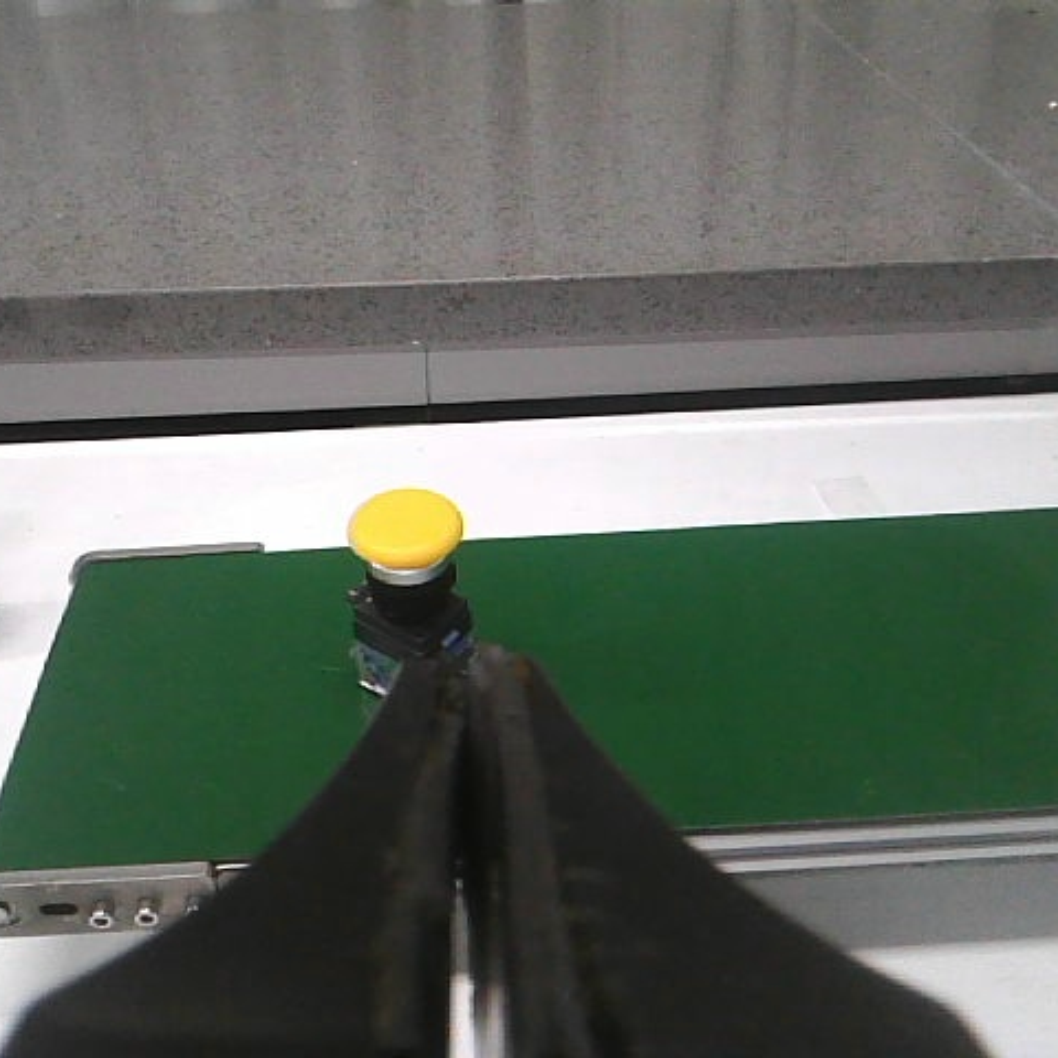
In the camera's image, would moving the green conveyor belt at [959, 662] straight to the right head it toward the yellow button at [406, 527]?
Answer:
no
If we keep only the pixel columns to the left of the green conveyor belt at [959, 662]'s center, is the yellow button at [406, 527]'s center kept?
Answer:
yes
